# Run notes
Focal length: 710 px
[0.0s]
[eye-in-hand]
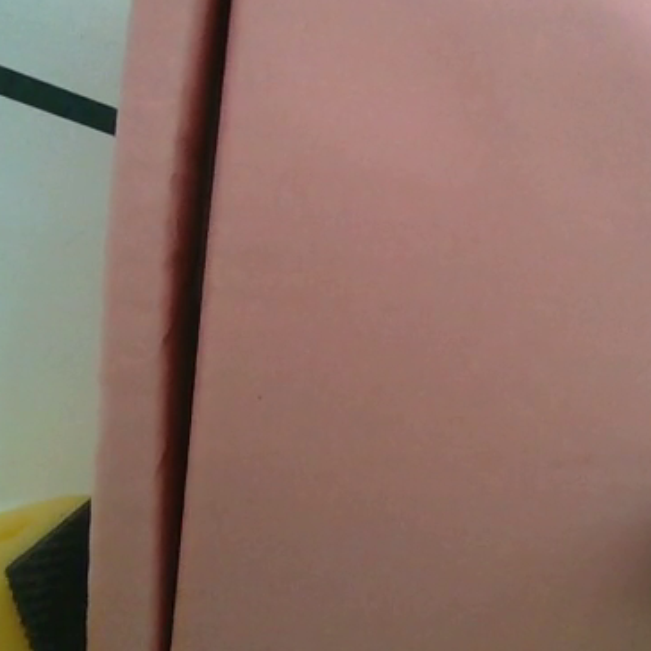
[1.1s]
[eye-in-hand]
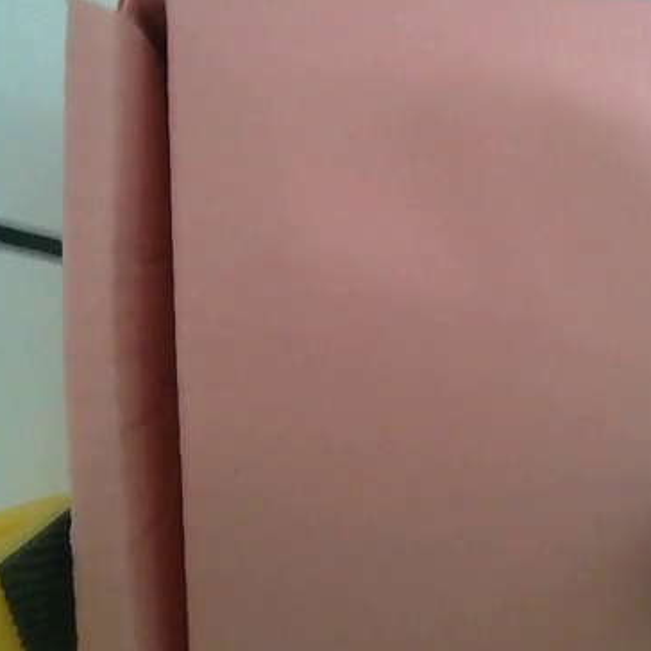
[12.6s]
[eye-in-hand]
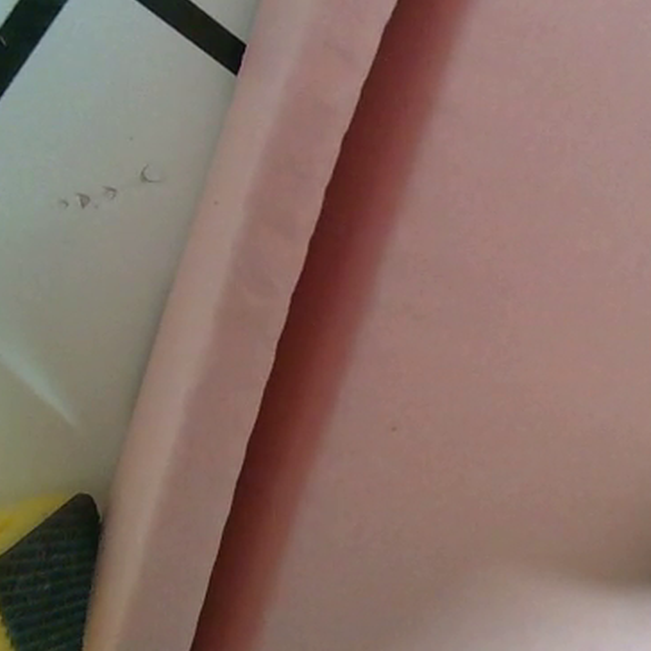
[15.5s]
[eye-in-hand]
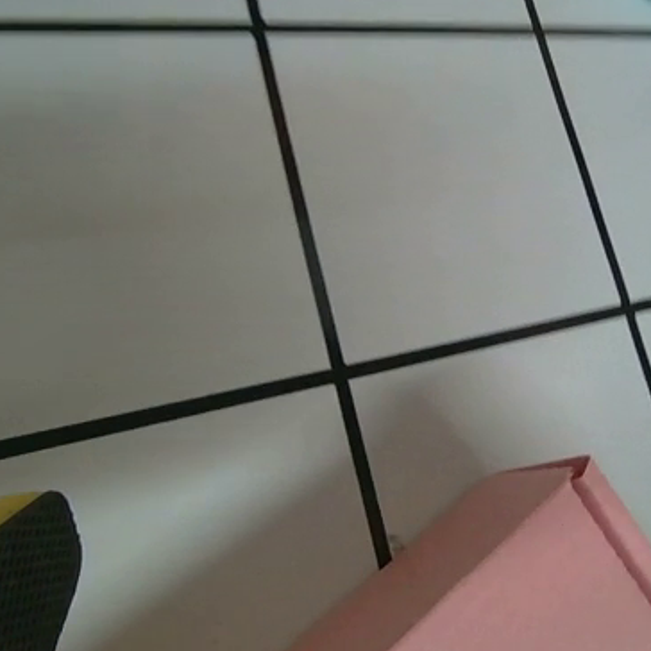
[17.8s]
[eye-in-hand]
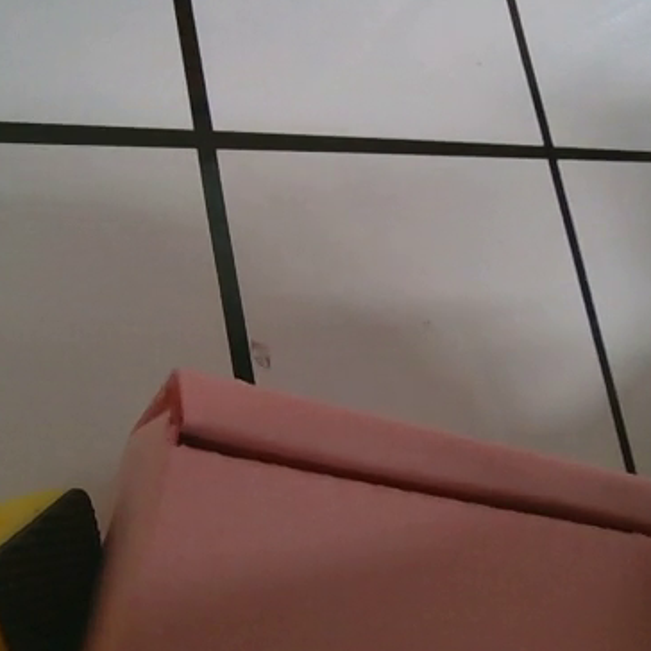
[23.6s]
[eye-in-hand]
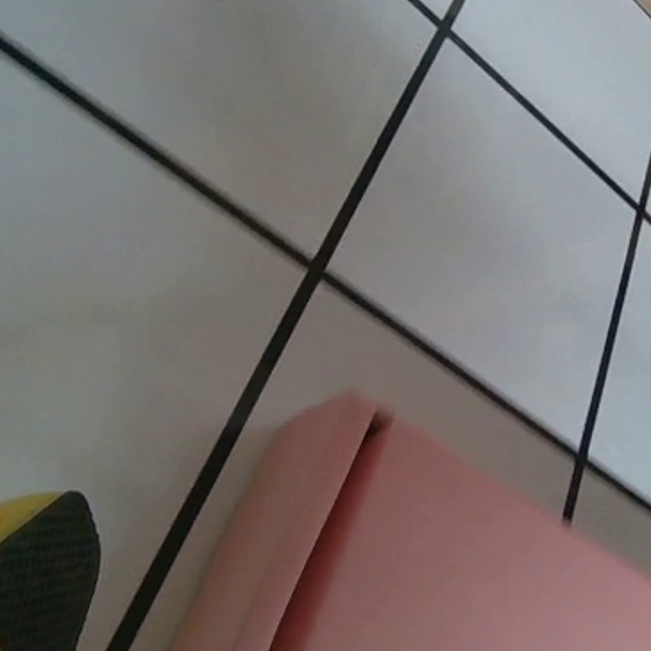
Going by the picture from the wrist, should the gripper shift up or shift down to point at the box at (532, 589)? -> Down
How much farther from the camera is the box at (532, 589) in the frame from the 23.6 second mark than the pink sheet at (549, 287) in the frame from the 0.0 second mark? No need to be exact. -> 41 millimetres
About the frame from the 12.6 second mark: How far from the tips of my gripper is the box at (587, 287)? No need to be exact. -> 41 millimetres
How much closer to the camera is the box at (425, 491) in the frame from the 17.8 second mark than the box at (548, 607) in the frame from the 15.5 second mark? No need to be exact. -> 61 millimetres
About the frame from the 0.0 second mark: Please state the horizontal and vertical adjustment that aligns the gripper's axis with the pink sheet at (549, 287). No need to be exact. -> 18 millimetres right, then 29 millimetres up
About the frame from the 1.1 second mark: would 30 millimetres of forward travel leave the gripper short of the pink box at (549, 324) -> No
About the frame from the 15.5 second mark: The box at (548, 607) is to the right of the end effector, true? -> Yes
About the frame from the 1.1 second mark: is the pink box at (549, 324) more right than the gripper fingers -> Yes
